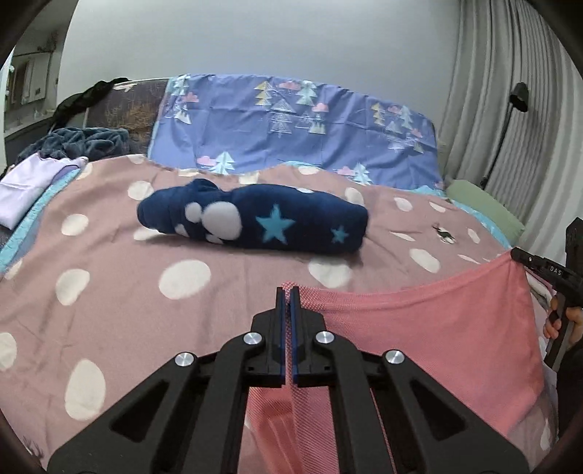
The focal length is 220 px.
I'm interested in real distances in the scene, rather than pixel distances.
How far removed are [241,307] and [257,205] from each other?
0.146 m

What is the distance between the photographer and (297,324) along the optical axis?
0.291 feet

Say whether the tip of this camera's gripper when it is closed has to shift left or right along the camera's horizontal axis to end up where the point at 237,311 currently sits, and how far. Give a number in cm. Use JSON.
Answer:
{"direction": "left", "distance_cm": 5.6}

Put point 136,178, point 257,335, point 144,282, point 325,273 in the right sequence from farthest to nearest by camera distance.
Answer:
point 136,178 > point 325,273 > point 144,282 > point 257,335

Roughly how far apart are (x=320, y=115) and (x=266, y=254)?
32.47 inches

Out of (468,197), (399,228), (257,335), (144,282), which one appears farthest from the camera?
(468,197)

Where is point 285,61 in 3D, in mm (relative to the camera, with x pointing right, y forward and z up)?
(-15, 875, 878)

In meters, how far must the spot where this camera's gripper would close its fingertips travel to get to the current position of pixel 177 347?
0.138

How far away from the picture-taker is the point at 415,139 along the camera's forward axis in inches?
39.68

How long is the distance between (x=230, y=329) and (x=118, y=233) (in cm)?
29.5

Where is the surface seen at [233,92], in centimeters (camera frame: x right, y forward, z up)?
(-24.2, 81.1, 62.9)

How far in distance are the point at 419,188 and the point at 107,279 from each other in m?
1.207

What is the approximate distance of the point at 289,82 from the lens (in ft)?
2.775

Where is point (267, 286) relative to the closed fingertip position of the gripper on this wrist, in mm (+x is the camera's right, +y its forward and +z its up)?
(-25, 139, -27)

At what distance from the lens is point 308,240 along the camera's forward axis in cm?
32.3

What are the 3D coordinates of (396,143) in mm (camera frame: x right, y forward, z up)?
(559, 990, 480)

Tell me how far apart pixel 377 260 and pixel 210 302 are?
10.25 inches

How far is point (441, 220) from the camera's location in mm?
645

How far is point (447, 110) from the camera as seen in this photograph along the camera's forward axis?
1.130 metres

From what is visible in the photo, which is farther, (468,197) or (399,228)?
(468,197)

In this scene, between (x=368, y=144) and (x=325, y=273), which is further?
(x=368, y=144)

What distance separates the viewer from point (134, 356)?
0.157m

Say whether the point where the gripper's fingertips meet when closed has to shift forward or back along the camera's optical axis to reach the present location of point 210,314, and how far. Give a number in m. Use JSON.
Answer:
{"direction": "forward", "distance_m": 0.090}

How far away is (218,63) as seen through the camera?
2.684 ft

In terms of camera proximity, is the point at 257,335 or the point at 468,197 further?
the point at 468,197

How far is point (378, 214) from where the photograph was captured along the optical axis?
2.009 ft

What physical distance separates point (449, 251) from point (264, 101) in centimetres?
88.8
